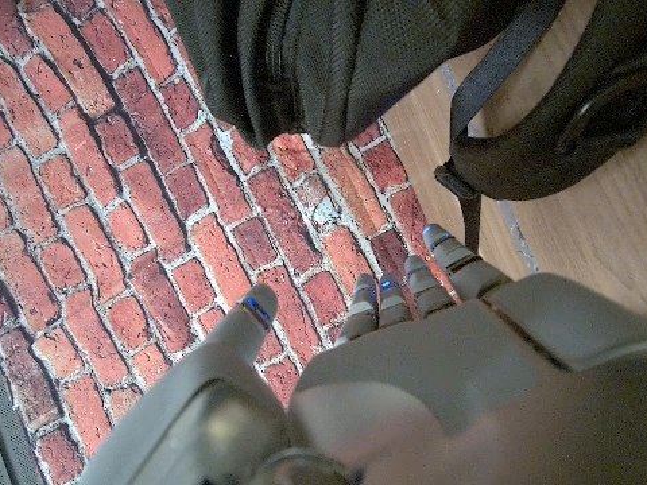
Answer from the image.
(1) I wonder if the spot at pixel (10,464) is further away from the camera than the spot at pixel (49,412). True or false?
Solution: true
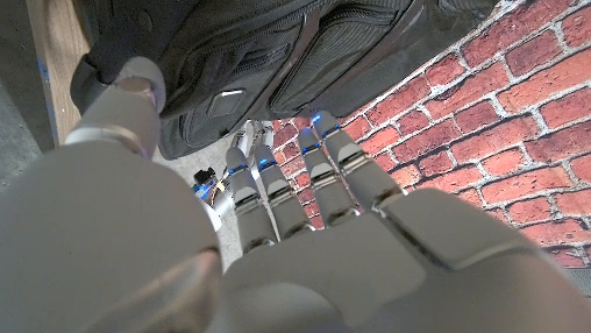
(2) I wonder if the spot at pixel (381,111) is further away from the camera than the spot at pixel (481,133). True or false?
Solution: true
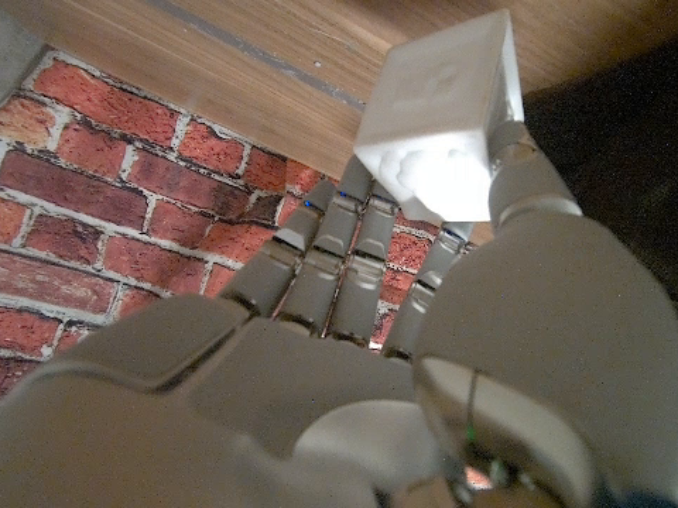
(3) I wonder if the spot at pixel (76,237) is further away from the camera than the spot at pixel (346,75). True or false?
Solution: true
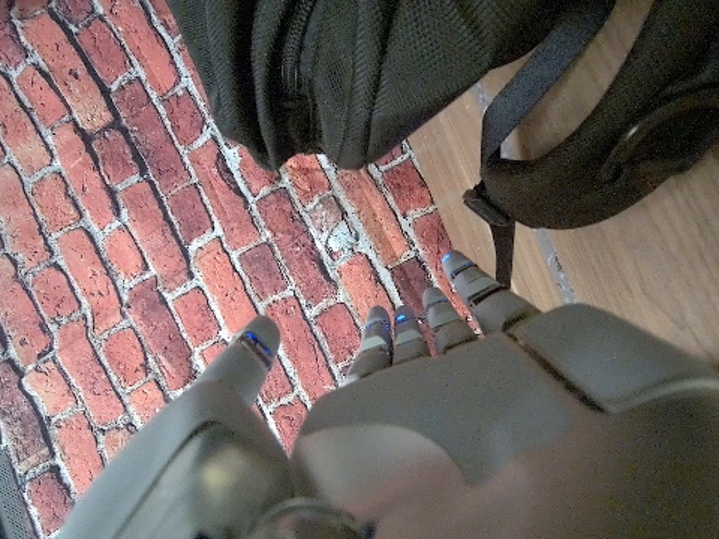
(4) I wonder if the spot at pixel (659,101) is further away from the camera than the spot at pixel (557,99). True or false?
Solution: false
